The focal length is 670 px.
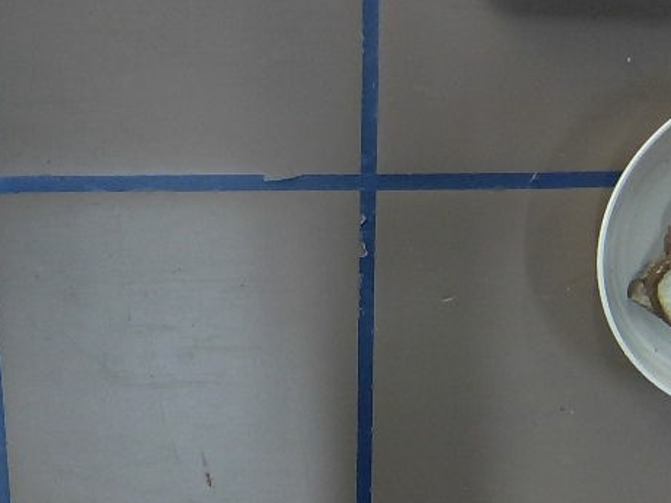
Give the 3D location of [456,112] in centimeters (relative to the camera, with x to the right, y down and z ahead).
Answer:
(7.3, -8.4, 42.0)

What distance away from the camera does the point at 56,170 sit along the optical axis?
16.22 inches

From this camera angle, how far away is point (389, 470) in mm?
440

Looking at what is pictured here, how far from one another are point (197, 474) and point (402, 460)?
0.445ft

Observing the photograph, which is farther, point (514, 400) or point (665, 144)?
point (514, 400)

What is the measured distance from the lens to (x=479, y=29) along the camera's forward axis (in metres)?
0.416

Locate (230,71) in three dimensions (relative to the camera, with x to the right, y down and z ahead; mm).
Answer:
(-64, -109, 412)

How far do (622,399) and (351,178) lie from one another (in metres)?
0.225

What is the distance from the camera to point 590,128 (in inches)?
16.77

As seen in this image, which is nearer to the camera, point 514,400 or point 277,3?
point 277,3

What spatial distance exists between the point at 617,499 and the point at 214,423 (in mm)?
270

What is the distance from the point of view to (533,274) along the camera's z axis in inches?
17.05

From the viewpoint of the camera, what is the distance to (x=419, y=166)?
422 millimetres

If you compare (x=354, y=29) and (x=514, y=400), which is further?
(x=514, y=400)

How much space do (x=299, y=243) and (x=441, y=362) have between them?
0.392 ft

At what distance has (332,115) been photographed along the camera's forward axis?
0.417 metres

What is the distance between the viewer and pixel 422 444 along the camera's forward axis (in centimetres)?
44.0

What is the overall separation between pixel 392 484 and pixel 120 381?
19.1cm

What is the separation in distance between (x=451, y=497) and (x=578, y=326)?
13.9 cm

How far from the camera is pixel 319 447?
0.437 meters

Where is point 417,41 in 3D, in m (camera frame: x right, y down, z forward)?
(0.048, -0.125, 0.415)
